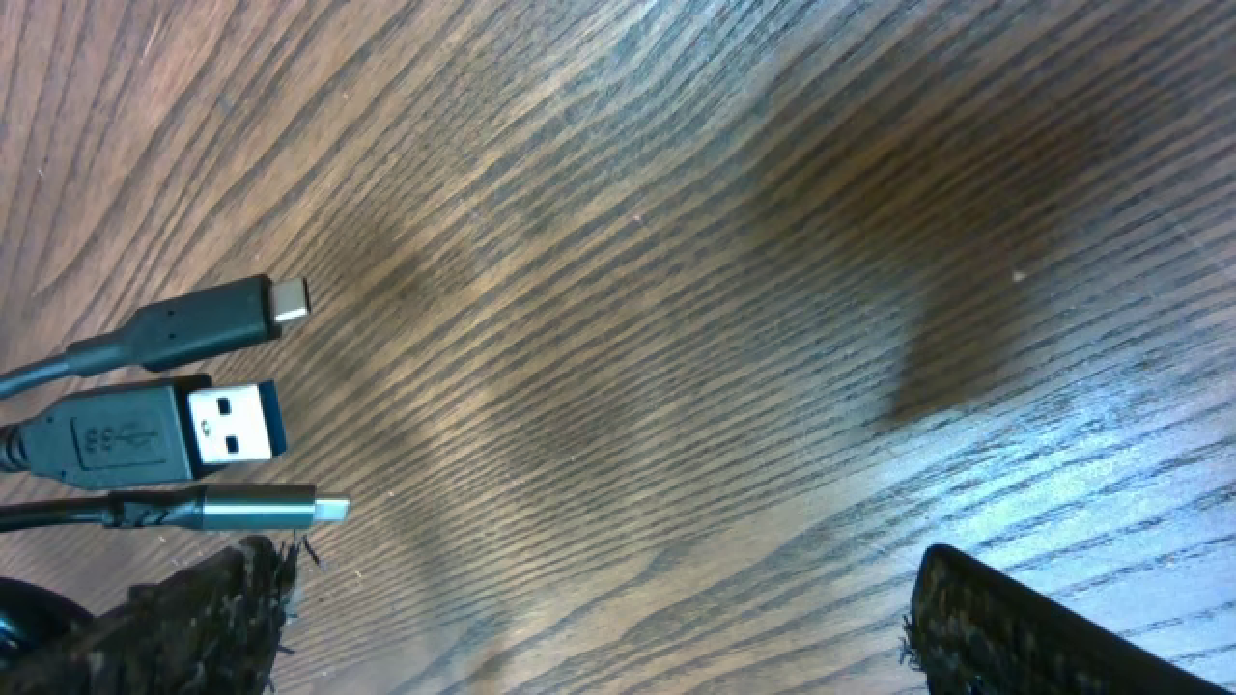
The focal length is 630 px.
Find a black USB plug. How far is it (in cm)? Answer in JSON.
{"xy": [130, 435], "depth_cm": 11.9}
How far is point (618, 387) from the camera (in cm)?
13.4
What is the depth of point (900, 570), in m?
0.128
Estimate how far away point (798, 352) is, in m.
0.117
